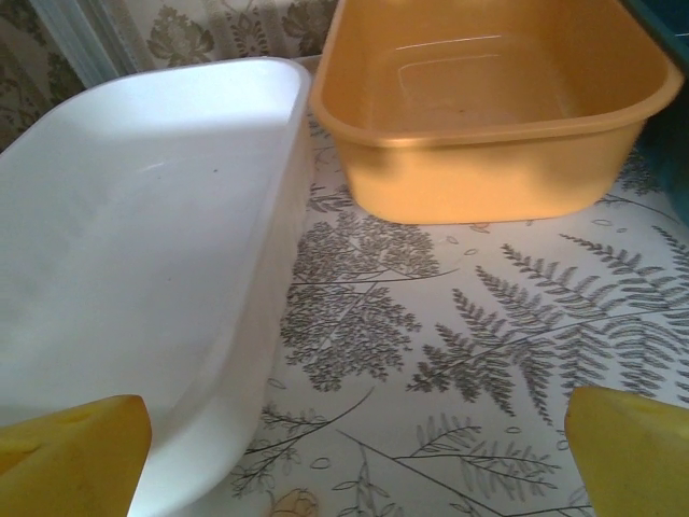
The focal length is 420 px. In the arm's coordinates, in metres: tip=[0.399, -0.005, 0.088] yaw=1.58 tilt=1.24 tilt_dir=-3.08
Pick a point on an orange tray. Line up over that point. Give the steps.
Orange tray: at (484, 162)
Going straight down, the gripper lands at: (386, 502)
Error right in the picture: about 0.055 m
Error up in the picture: about 0.114 m
Picture right, in the arm's axes = (cos(yaw), sin(yaw)) = (cos(1.58), sin(1.58)) = (-0.009, 1.000)
Picture up, in the arm's axes = (-sin(yaw), cos(yaw)) = (-1.000, -0.009)
Move = error right * picture right + error up * picture up = 0.055 * (-0.009, 1.000) + 0.114 * (-1.000, -0.009) = (-0.114, 0.054) m
Goal = tip + move = (0.399, -0.005) + (-0.114, 0.054) = (0.285, 0.049) m
Length of the move = sqrt((-0.114)^2 + 0.054^2) = 0.126 m
Lined up before the move (within 0.02 m)? 0.126 >= 0.02, so no
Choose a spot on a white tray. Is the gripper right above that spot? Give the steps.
White tray: at (140, 280)
Going straight down, the gripper lands at: (386, 502)
Error right in the picture: about -0.131 m
Error up in the picture: about 0.115 m
Picture right, in the arm's axes = (cos(yaw), sin(yaw)) = (cos(1.58), sin(1.58)) = (-0.009, 1.000)
Picture up, in the arm's axes = (-sin(yaw), cos(yaw)) = (-1.000, -0.009)
Move = error right * picture right + error up * picture up = -0.131 * (-0.009, 1.000) + 0.115 * (-1.000, -0.009) = (-0.114, -0.132) m
Goal = tip + move = (0.399, -0.005) + (-0.114, -0.132) = (0.285, -0.137) m
Length of the move = sqrt((-0.114)^2 + (-0.132)^2) = 0.174 m
Lined up (within 0.02 m)? 0.174 >= 0.02, so no
